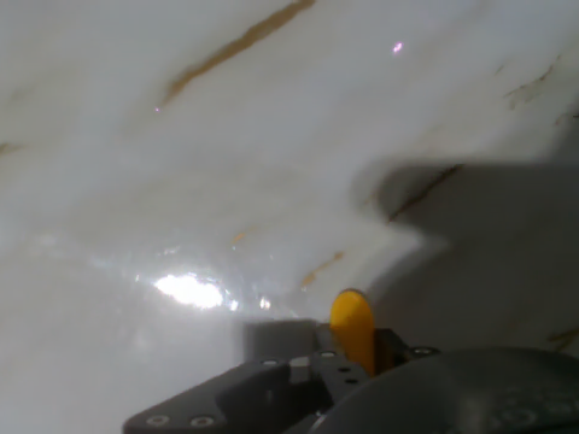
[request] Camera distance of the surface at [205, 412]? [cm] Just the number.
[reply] 10.9
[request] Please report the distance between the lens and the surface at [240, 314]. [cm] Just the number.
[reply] 22.4
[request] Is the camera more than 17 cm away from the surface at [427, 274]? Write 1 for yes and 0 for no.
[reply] 1
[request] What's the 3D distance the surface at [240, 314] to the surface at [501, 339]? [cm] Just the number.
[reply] 10.6
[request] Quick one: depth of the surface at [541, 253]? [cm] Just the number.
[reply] 22.7
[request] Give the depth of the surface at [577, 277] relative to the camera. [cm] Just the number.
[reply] 22.6
